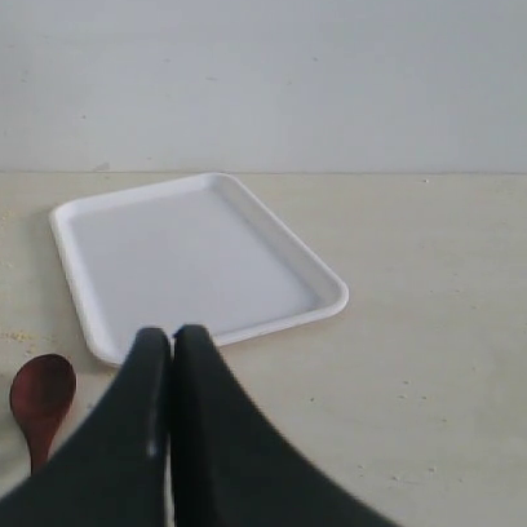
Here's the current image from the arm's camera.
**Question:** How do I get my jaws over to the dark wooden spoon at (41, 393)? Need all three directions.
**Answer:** left by 8.0 centimetres, down by 18.1 centimetres, forward by 23.3 centimetres

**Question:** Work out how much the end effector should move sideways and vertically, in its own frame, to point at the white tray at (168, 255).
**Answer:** left by 0.1 centimetres, down by 16.5 centimetres

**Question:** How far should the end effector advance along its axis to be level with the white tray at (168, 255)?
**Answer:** 40.1 centimetres

